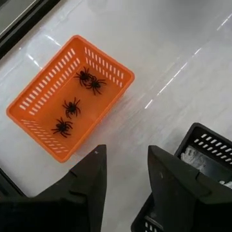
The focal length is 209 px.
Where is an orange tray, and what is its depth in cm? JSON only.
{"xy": [44, 97], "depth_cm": 32.5}
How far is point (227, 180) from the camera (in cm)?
28.6
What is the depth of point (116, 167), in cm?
31.1
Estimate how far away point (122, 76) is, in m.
0.300
